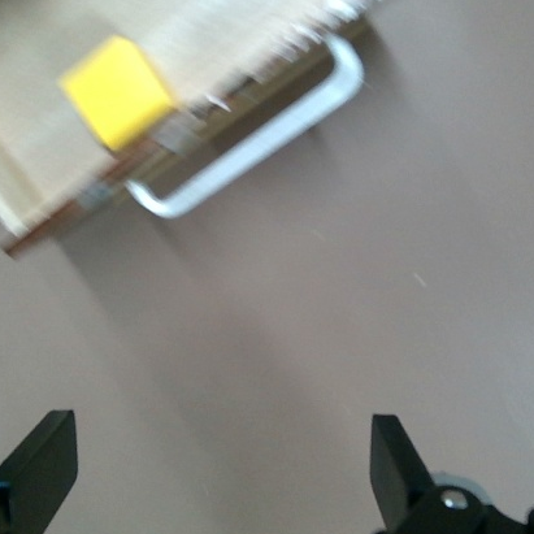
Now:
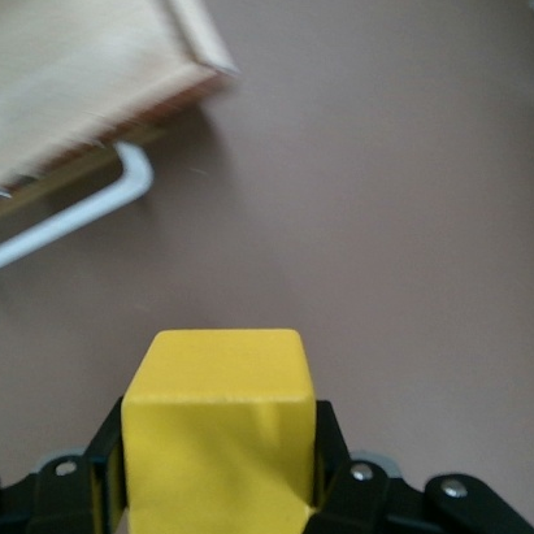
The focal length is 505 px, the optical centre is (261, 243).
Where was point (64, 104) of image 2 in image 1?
[254, 11]
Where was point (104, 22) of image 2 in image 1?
out of view
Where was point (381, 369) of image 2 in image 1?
out of view
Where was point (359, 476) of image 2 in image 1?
on the gripper
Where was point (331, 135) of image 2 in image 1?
[513, 22]
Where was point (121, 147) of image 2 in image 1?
[333, 41]
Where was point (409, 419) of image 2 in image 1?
out of view
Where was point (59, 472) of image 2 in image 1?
on the gripper
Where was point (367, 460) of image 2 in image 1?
on the gripper
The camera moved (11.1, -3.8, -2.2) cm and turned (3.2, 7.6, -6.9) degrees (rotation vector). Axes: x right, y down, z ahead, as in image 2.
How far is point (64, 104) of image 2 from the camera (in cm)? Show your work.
Same point in image 1: (254, 11)
Lens distortion: small
Corrected for the turn = (254, 11) rotated by (-3.2, -7.6, 6.9) degrees = (214, 40)
Shift in x = 214 - 64 = 150 px
Pixels from centre = 214 - 261 = -47 px
Depth = (focal length * move right - pixels from centre * move ahead) / shift = (505 * 11.1 - (-47) * (-2.2)) / 150 = (5605.5 - 103.4) / 150 = 5502.1 / 150 = 36.7 cm
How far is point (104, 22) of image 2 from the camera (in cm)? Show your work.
Same point in image 1: out of view, so can't triangulate
Depth by eye: about 36.0 cm
